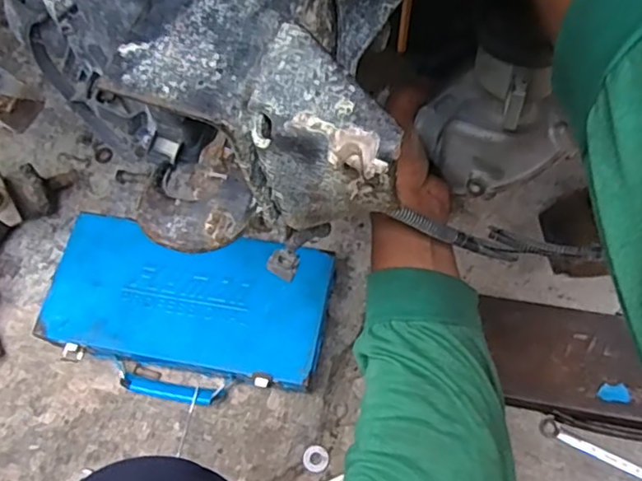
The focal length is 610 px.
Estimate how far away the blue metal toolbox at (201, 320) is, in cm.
67.7
